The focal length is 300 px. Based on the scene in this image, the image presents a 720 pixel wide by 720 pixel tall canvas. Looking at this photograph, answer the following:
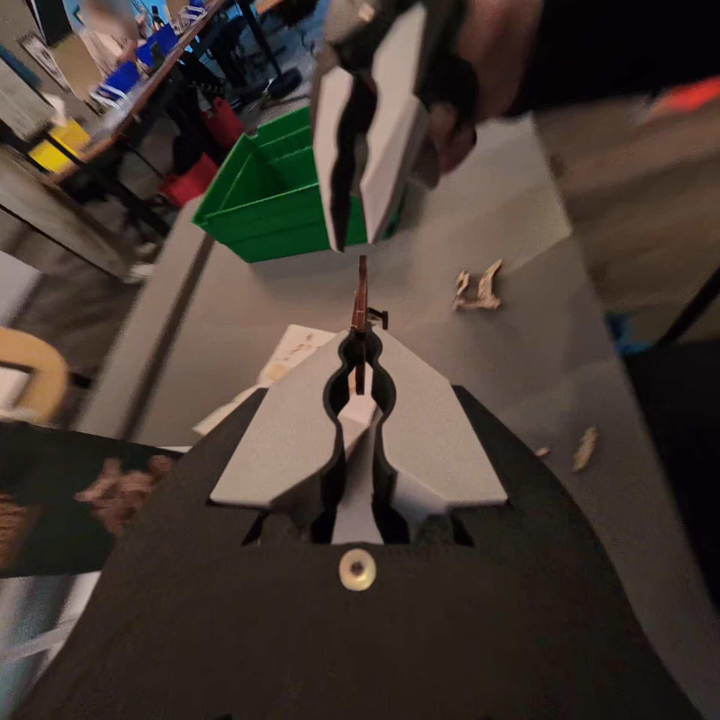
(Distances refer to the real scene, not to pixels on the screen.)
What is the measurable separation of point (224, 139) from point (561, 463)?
3755 mm

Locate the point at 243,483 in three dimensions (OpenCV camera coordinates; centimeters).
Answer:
(-2.6, 2.7, 6.6)

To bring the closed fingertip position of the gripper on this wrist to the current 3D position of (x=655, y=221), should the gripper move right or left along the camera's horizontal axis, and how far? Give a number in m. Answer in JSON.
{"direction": "right", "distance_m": 0.924}

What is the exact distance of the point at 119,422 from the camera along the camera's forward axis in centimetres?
47.1

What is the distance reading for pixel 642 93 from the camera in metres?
0.220

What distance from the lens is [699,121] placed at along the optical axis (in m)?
1.037

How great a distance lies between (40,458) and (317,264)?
34.6 centimetres

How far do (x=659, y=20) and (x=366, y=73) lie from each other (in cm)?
17.9

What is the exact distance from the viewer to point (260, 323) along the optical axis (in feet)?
1.412

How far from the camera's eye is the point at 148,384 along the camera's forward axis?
0.482 metres

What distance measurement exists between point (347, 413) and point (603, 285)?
3.322 ft

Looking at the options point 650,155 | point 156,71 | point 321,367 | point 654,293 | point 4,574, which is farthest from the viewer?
point 156,71

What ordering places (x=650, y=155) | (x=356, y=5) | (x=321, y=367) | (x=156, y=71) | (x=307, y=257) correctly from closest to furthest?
1. (x=321, y=367)
2. (x=356, y=5)
3. (x=307, y=257)
4. (x=650, y=155)
5. (x=156, y=71)

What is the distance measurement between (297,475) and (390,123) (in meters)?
0.157

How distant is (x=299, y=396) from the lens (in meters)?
0.091

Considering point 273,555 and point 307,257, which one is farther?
point 307,257

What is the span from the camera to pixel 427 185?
6.90 inches

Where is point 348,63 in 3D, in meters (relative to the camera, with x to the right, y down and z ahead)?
(-0.007, -0.168, 0.171)

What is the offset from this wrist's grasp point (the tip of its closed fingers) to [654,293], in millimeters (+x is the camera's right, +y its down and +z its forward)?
(830, -172, 700)

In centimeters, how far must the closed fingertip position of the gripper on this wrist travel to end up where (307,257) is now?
34.1

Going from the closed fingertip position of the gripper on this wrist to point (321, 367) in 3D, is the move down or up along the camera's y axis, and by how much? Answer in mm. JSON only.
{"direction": "down", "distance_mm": 18}

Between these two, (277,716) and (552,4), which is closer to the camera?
(277,716)

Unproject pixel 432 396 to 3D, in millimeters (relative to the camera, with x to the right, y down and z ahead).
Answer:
(22, 11, 91)

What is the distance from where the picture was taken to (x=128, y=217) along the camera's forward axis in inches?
107.96

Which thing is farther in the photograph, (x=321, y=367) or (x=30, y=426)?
(x=30, y=426)

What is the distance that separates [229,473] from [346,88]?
0.199 m

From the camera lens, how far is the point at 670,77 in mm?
207
